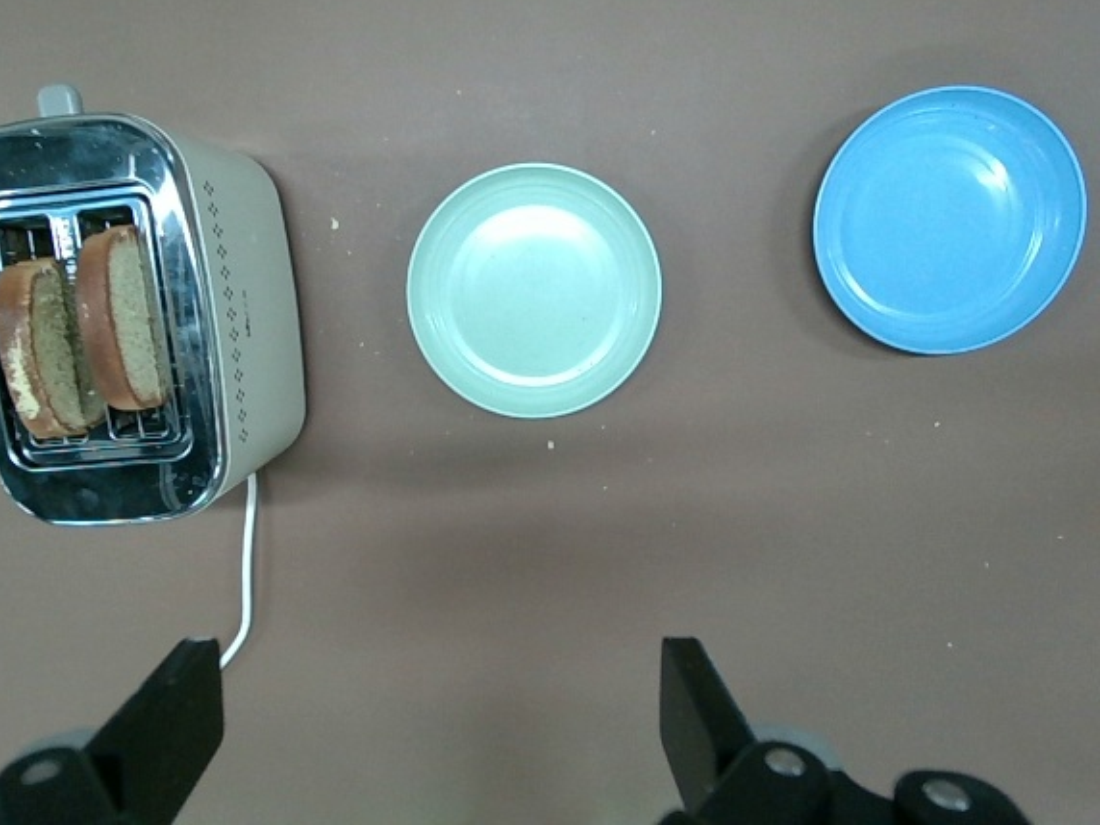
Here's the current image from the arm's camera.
Measured across, the mint-green plate at x=533, y=272 comes to 20 cm.
From the blue plate at x=952, y=199 to the toaster at x=47, y=181 it is 63 cm.
A straight line from the slice at x=37, y=345 to the mint-green plate at x=533, y=272 would be 35 cm long.
In terms of distance to the camera, between the mint-green plate at x=533, y=272 and the slice at x=37, y=345 the larger belongs to the mint-green plate.
